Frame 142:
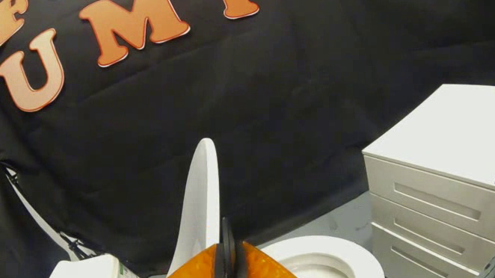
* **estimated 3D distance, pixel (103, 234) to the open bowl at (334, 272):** 122.6 cm
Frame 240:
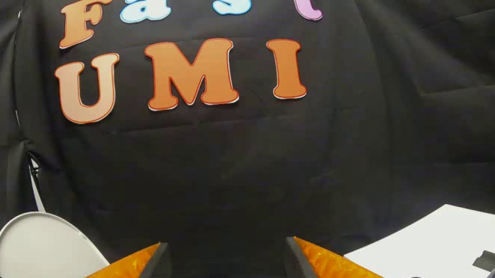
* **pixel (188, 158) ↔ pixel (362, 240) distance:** 119.0 cm
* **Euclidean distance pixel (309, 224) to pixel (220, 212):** 48.4 cm
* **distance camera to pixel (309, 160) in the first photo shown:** 126.0 cm
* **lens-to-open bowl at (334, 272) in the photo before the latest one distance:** 54.9 cm
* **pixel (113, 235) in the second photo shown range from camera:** 113.1 cm
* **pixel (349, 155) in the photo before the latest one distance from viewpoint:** 132.6 cm
